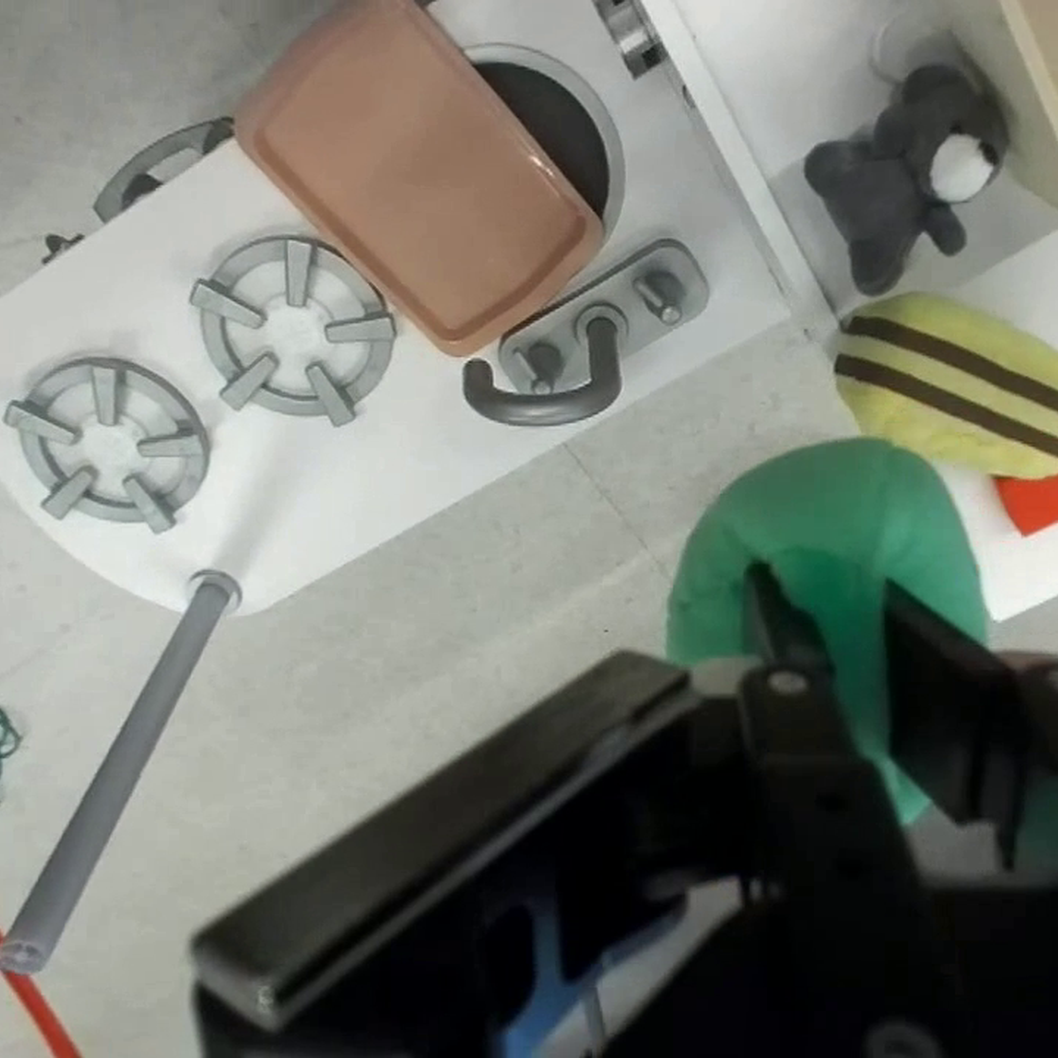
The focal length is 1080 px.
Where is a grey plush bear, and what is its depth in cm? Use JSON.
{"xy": [894, 174], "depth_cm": 34.0}
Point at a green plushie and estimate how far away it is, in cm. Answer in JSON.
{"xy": [835, 512], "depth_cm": 17.1}
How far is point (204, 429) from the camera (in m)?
0.81
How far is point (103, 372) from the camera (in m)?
0.79
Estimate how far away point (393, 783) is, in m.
1.60
